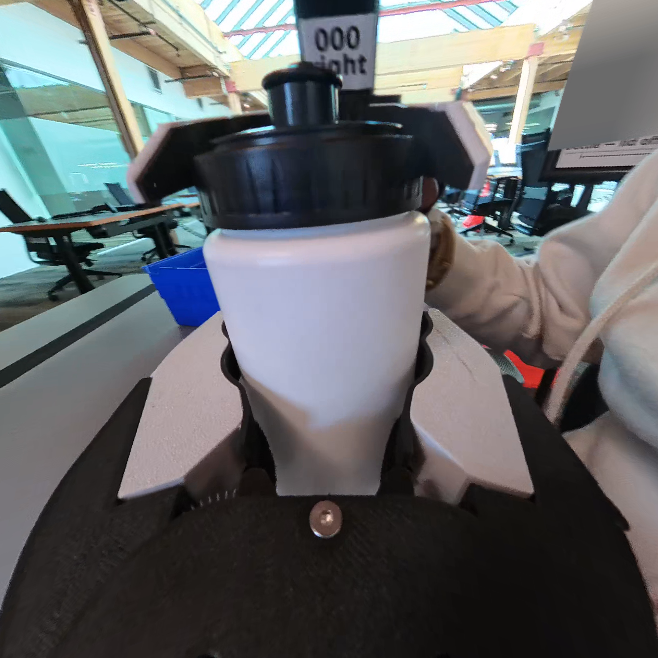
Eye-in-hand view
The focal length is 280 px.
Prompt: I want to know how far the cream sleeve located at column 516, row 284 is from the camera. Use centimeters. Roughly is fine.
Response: Maybe 30 cm.

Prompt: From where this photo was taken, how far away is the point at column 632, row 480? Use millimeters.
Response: Roughly 165 mm from the viewpoint.

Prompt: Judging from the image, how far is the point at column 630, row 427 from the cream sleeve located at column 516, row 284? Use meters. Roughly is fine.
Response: About 0.17 m apart.

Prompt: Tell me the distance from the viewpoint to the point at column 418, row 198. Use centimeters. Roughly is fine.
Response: About 7 cm.

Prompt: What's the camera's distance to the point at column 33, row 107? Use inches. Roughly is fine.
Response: 148 in.

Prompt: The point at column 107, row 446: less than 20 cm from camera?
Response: Yes

